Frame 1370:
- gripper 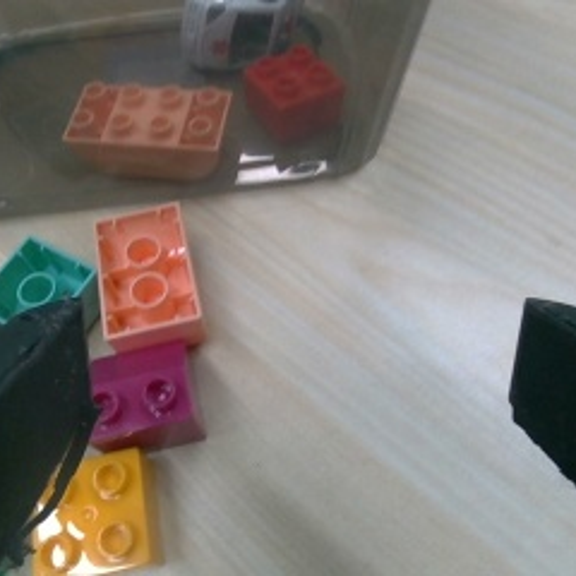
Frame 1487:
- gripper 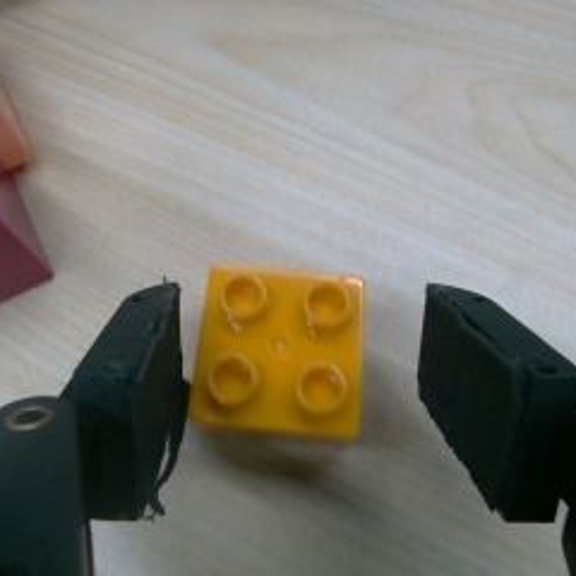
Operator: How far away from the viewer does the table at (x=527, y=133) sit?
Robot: 5.5 inches
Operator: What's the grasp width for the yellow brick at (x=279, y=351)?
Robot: 1.3 inches
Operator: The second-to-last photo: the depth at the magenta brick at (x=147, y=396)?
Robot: 5.8 inches
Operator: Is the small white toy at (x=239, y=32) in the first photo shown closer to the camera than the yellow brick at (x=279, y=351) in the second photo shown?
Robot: No
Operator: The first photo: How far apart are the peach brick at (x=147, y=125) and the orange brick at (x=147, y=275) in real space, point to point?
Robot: 2.6 inches
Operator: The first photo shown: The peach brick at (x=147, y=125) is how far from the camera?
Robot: 8.1 inches
